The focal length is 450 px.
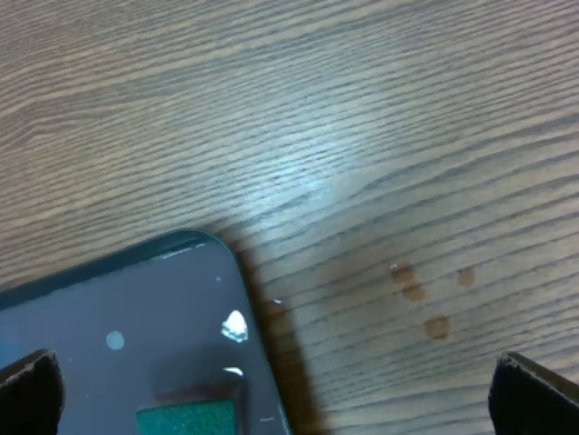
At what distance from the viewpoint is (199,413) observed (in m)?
0.231

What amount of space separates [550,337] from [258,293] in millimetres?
158

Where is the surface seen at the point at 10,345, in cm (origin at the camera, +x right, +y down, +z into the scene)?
(-16.9, 7.8, 26.4)

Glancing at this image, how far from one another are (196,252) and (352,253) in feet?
0.288

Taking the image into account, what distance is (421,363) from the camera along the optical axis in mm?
246

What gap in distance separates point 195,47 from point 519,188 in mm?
196

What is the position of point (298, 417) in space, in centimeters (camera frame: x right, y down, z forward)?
(0.5, 11.2, 25.3)

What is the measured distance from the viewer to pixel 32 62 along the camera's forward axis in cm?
26.5

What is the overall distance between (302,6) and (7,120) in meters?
0.191

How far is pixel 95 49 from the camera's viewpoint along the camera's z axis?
261mm

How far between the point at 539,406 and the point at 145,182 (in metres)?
0.227

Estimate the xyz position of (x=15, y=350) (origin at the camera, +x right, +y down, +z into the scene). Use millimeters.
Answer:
(-165, 80, 264)

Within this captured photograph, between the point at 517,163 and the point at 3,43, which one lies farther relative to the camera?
the point at 3,43

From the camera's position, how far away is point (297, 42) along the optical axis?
0.250 metres

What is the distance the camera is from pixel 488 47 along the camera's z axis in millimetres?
241

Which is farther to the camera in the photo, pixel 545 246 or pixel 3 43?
pixel 3 43

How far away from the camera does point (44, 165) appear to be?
26.5 centimetres

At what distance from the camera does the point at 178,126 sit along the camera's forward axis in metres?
0.257

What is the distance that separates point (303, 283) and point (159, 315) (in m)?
0.086

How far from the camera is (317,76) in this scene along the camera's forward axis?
249 millimetres
